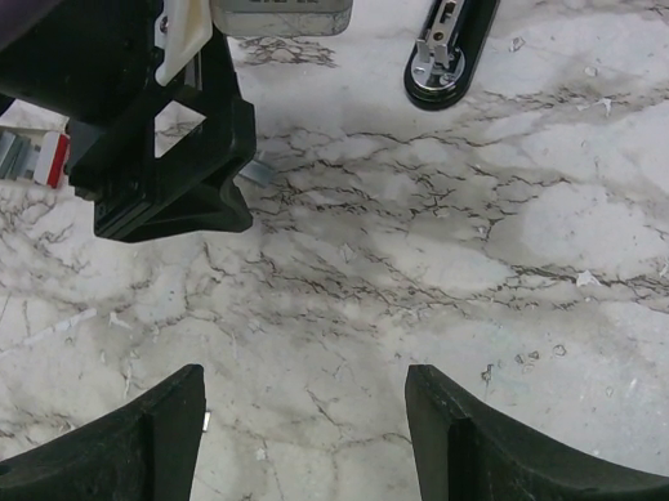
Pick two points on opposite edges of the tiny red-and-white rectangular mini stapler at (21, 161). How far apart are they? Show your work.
True size ≈ 4.2 cm
Edge pixels: (19, 181), (27, 127)
Size in pixels = √((27 - 19)² + (181 - 127)²) = 55 px
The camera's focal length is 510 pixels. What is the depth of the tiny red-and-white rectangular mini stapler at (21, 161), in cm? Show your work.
Distance from the camera = focal length · true size / size in pixels = 510 · 4.2 / 55 = 38.9 cm
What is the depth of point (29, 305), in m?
0.351
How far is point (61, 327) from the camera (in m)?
0.340
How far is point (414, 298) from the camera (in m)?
0.271
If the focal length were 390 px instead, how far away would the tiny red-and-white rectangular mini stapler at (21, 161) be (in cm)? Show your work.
Distance from the camera = focal length · true size / size in pixels = 390 · 4.2 / 55 = 29.8 cm
